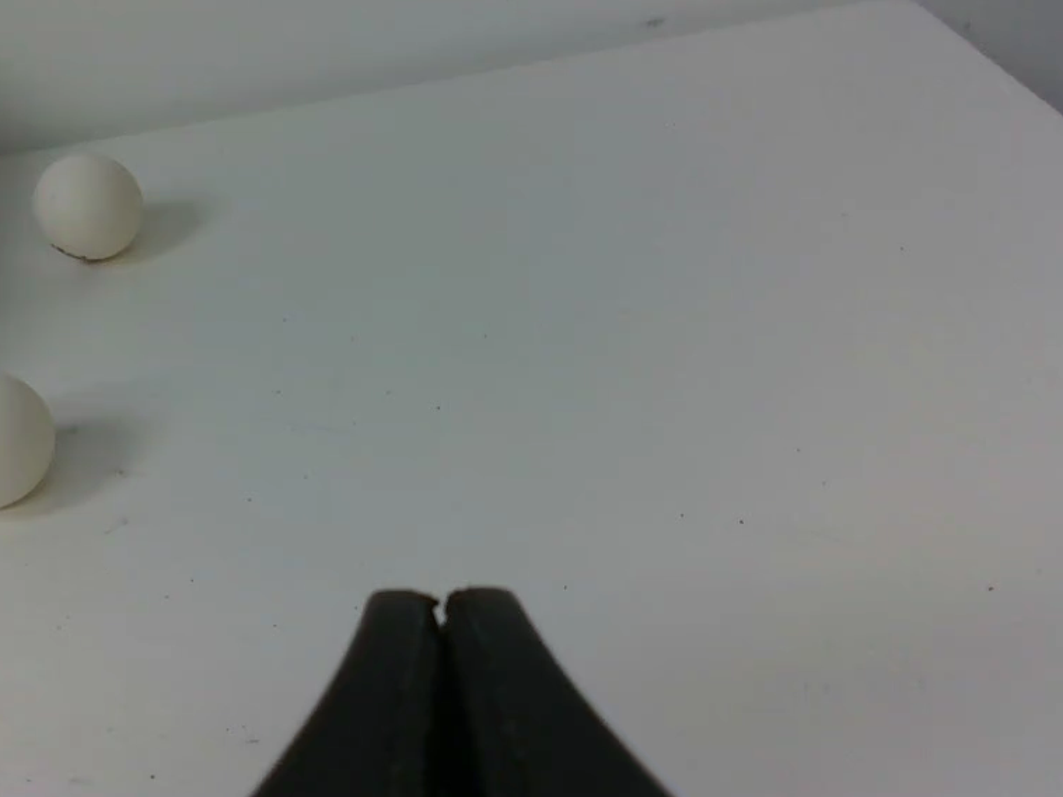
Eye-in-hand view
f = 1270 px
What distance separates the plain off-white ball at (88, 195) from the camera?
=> 463 mm
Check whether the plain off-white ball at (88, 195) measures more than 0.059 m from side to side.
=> No
